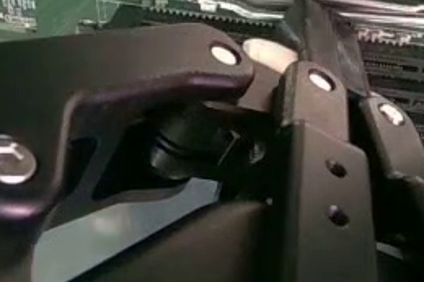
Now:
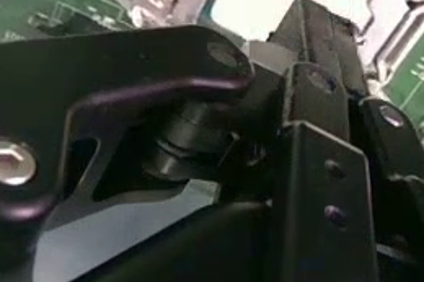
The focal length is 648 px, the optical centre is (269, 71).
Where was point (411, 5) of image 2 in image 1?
out of view
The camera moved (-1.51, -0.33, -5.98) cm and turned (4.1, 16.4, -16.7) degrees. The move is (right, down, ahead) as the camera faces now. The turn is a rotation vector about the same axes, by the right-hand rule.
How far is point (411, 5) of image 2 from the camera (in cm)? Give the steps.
Same point in image 1: out of view, so can't triangulate
Depth ≈ 19.7 cm
